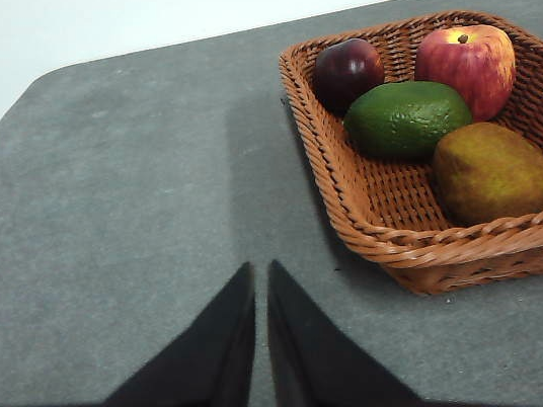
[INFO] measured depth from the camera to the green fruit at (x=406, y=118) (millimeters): 307
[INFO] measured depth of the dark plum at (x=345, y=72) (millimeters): 380
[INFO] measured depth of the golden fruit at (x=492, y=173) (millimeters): 246
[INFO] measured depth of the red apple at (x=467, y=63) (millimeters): 326
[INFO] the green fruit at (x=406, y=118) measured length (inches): 3.4
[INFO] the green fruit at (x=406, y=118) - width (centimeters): 5.6
